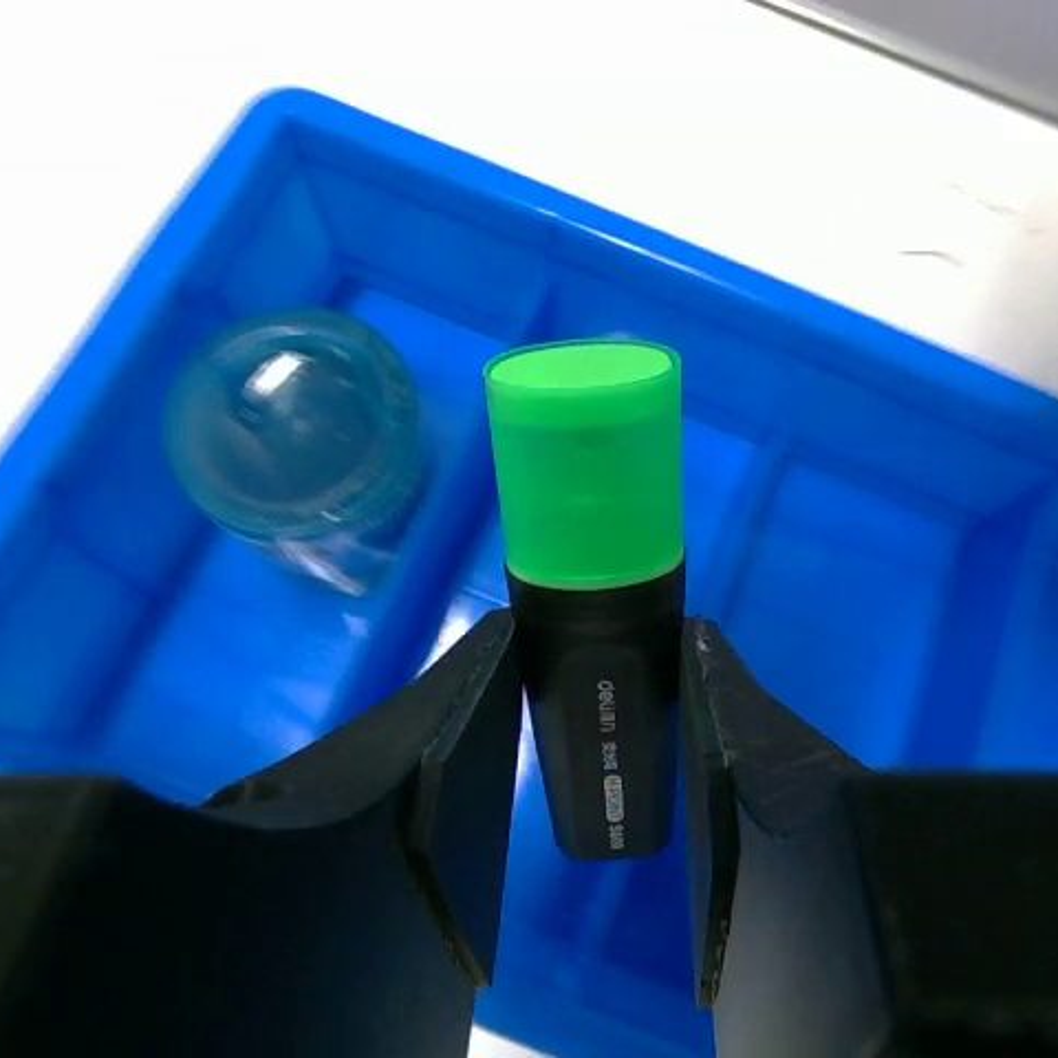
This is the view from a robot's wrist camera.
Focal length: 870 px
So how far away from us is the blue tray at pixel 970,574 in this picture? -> Around 292 millimeters.
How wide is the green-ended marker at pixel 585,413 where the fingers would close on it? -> Just about 26 millimeters.
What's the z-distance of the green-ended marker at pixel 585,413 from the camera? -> The green-ended marker at pixel 585,413 sits about 112 millimeters away.
